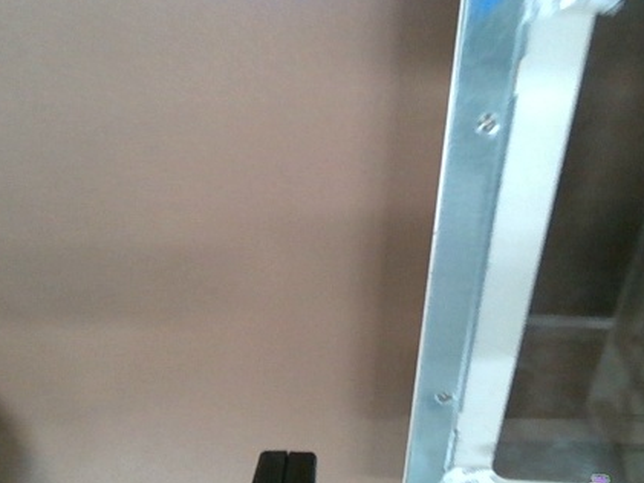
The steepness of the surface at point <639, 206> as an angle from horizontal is 0 degrees.
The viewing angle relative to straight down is 28 degrees.
